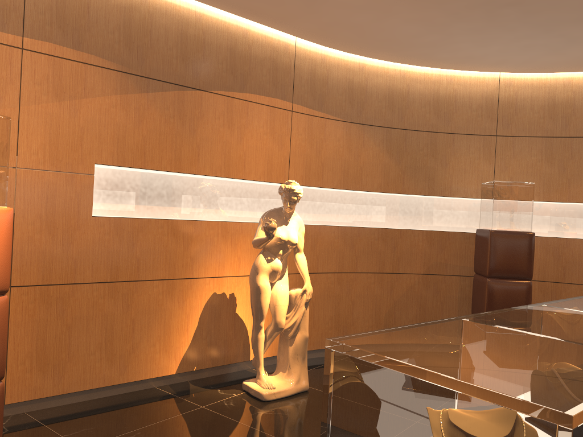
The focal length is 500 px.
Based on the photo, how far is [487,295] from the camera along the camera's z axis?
510 cm

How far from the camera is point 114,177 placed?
398 cm

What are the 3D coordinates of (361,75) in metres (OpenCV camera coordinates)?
(0.78, -1.59, 5.61)

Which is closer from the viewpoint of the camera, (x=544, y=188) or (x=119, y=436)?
(x=119, y=436)

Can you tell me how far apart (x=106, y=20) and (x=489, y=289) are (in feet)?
14.0

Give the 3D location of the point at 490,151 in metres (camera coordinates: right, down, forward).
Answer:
(2.33, -0.78, 5.92)

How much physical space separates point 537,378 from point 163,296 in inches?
143

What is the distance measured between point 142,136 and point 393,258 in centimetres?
314

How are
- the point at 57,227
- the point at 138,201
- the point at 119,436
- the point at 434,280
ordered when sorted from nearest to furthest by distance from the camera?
the point at 119,436 → the point at 57,227 → the point at 138,201 → the point at 434,280

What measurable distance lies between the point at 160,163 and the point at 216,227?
0.77 metres

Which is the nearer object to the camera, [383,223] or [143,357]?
[143,357]

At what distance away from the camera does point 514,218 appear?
5.11 m

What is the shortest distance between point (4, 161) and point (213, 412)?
2.32m

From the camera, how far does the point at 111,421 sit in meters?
3.60

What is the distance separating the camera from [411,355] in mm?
1186

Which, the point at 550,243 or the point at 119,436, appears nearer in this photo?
the point at 119,436

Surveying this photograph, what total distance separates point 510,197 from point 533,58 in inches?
58.8

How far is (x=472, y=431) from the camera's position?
0.99 metres

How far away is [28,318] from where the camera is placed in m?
3.61

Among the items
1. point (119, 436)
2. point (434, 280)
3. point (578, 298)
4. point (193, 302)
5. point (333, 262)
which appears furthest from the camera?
point (434, 280)

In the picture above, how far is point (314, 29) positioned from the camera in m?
4.80

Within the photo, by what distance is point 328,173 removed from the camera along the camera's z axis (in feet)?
17.9

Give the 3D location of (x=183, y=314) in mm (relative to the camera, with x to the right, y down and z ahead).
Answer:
(-950, 845, 4423)
